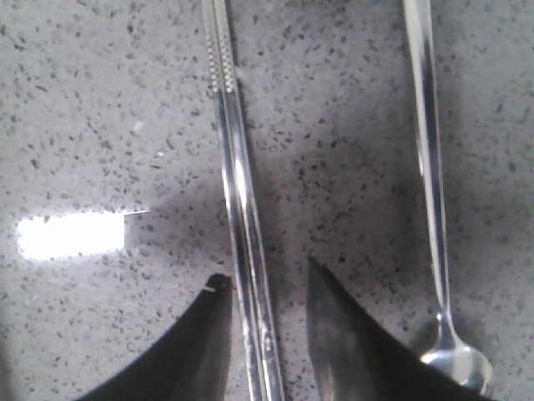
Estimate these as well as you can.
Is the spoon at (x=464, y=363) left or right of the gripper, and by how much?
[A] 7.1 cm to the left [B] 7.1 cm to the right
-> B
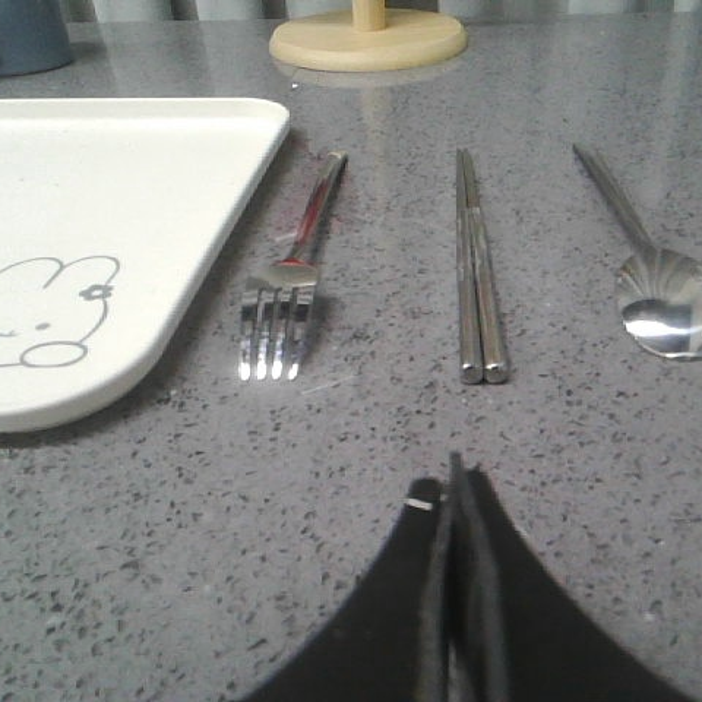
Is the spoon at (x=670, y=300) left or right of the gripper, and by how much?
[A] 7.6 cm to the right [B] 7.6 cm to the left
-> A
